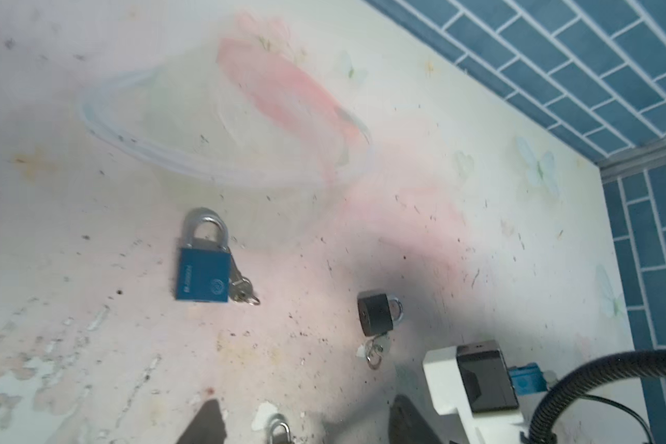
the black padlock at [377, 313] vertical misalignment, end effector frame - down by 5.2 inches
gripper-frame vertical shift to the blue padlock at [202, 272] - down by 2.4 inches
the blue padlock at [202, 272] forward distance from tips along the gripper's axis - 5.8 inches
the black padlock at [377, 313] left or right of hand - right
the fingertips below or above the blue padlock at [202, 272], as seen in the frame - below
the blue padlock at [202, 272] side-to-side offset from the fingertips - left by 2.8 inches
